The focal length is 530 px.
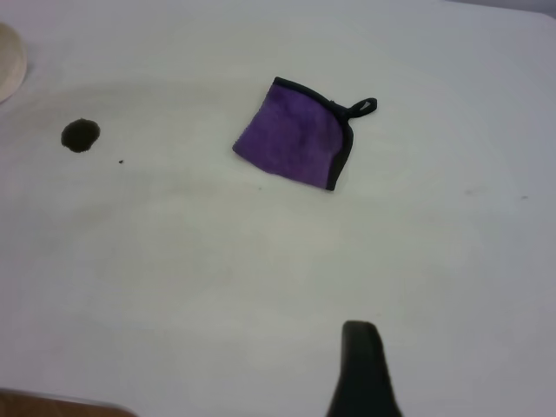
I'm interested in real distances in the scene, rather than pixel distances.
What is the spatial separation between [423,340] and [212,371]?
19.1 cm

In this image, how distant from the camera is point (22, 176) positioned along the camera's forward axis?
1.833ft

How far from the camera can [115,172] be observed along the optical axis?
1.854 feet

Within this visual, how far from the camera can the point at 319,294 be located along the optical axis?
0.501m

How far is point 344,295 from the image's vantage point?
50.1 cm

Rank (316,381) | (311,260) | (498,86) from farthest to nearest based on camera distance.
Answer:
(498,86) > (311,260) > (316,381)

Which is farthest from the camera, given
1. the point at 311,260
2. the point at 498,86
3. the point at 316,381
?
the point at 498,86

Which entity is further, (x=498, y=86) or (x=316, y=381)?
(x=498, y=86)

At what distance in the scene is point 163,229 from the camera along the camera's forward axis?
0.532 m

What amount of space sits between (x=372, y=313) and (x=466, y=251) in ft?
0.393

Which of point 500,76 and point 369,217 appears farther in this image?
point 500,76

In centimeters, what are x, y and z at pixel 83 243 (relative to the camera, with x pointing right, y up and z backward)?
(-18.6, -3.0, -52.2)

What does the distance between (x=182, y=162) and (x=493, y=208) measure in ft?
1.091

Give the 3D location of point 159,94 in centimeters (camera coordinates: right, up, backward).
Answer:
(-13.3, 13.9, -62.2)

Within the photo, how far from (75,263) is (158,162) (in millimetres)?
138

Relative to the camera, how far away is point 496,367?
472 millimetres

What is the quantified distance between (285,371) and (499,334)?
0.654 ft

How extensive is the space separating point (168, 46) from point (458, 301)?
45.1 centimetres

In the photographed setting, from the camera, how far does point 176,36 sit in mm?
671

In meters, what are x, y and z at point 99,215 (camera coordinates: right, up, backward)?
(-0.176, -0.003, -0.538)

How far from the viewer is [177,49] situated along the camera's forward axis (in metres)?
0.660

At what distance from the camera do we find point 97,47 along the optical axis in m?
0.657

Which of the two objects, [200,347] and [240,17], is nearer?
[200,347]
